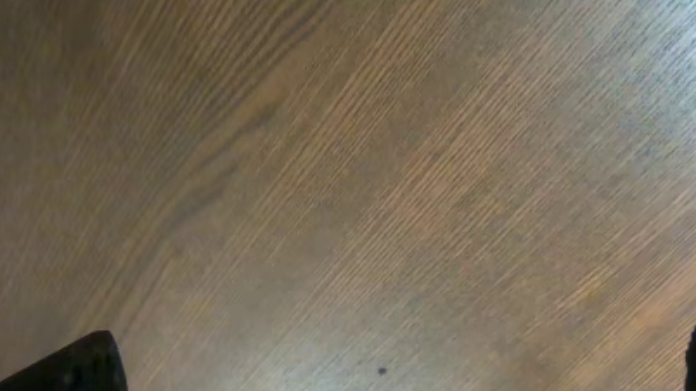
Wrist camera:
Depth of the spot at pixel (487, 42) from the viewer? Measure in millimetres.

Approx. 237 mm.

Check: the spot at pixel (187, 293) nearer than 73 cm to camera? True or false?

True.

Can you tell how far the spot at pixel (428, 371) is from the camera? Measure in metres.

Approx. 0.330 m.

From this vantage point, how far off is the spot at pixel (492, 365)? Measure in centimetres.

Approx. 32.5 cm.

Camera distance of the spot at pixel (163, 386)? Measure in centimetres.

Approx. 35.6 cm.

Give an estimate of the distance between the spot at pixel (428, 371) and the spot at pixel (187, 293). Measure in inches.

Approx. 5.6 in.

